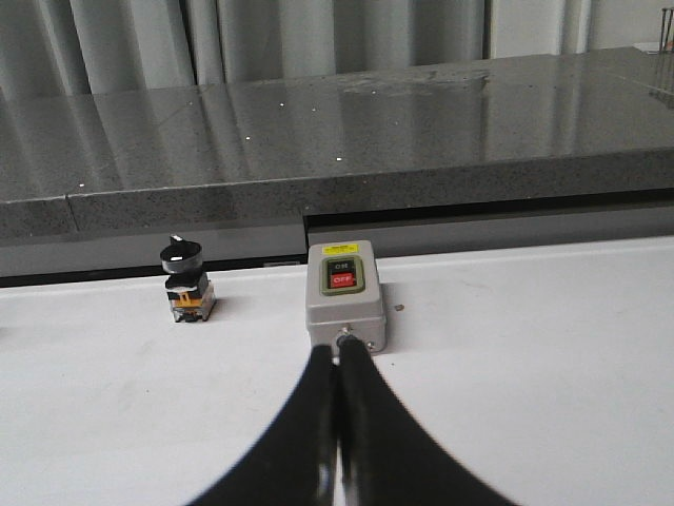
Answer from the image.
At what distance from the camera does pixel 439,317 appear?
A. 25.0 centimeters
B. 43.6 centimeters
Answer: B. 43.6 centimeters
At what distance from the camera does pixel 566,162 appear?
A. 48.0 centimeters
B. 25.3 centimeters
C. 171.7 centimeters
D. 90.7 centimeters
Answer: A. 48.0 centimeters
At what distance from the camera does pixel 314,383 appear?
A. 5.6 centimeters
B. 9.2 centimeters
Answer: B. 9.2 centimeters
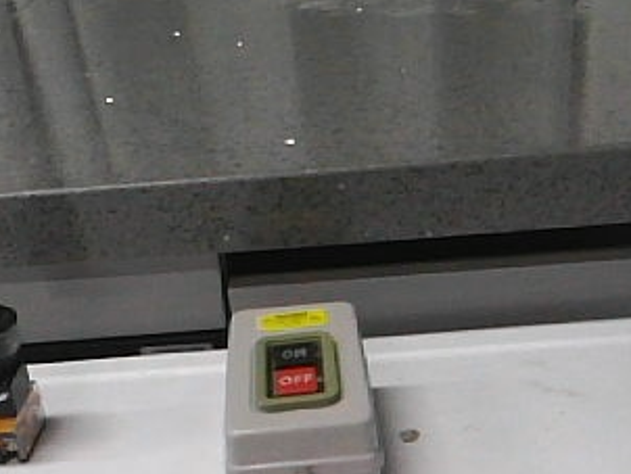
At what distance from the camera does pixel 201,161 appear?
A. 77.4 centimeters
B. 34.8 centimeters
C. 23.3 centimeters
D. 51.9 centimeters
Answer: D. 51.9 centimeters
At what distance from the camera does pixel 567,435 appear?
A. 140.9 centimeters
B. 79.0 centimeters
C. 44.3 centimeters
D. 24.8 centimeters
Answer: C. 44.3 centimeters
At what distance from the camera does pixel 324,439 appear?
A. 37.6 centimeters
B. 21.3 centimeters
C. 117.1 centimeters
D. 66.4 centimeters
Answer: A. 37.6 centimeters
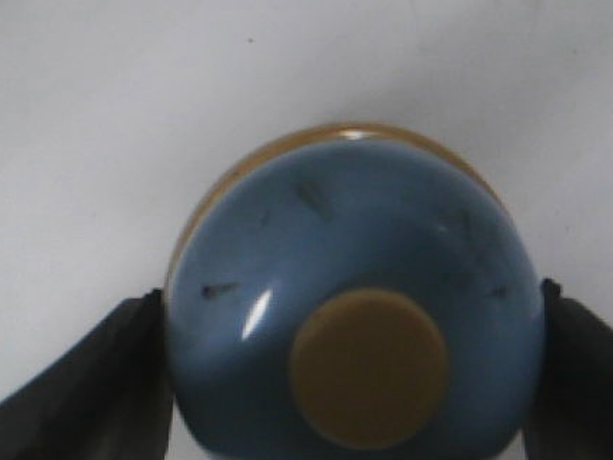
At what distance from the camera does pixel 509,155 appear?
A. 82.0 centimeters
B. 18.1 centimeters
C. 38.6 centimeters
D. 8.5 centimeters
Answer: B. 18.1 centimeters
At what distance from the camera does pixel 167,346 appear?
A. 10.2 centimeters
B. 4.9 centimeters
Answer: A. 10.2 centimeters
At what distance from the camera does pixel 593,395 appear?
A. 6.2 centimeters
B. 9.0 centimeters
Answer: B. 9.0 centimeters
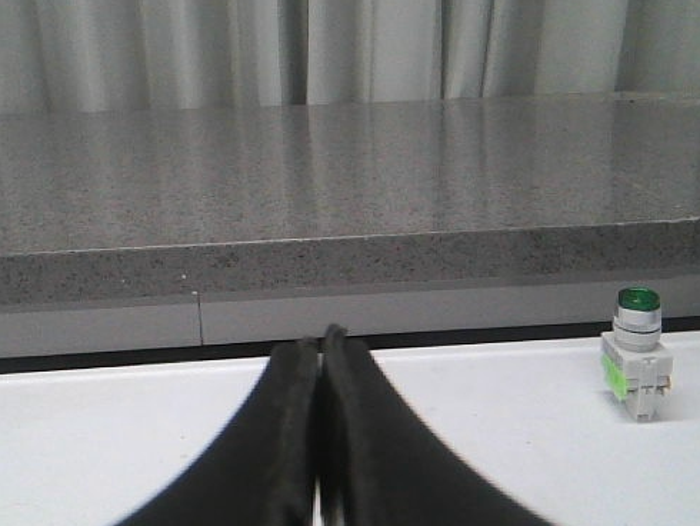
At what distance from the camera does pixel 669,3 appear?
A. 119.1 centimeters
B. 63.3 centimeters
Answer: A. 119.1 centimeters
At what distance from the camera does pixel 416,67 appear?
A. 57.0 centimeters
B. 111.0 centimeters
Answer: B. 111.0 centimeters
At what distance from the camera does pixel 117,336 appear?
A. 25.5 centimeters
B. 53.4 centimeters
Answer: B. 53.4 centimeters
